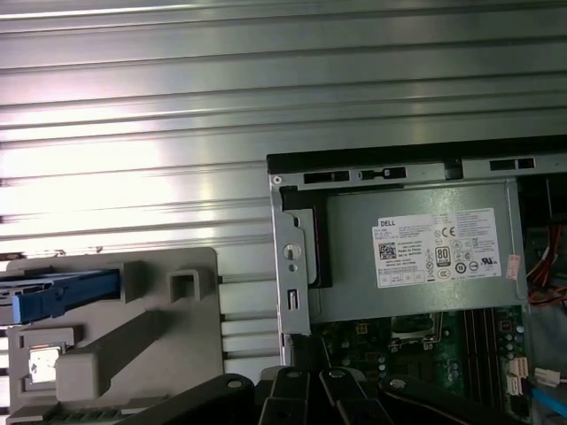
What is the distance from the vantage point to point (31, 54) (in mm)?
378

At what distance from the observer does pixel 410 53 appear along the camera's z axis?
0.385 meters

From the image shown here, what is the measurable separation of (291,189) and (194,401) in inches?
5.30

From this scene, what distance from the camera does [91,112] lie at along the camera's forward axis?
376 millimetres

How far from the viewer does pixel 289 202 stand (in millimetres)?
203

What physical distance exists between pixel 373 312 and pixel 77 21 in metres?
0.426

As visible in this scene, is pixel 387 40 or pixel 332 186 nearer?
pixel 332 186

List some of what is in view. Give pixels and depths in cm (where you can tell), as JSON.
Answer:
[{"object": "disk", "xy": [60, 294], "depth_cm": 24.0}, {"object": "grey holder block", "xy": [151, 345]}]

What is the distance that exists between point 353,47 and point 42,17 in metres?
0.343

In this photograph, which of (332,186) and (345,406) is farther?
(332,186)

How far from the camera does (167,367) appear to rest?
36.0 cm

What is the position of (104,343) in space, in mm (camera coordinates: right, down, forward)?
(-127, 90, 247)

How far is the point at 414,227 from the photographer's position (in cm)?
21.5

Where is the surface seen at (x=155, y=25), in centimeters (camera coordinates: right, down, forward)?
(-14.1, -21.1, 38.1)

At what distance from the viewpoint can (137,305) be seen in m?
0.362

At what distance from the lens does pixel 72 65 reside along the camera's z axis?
37.8 cm

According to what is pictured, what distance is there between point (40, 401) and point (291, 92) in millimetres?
412

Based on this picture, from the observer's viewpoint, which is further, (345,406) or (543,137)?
(543,137)
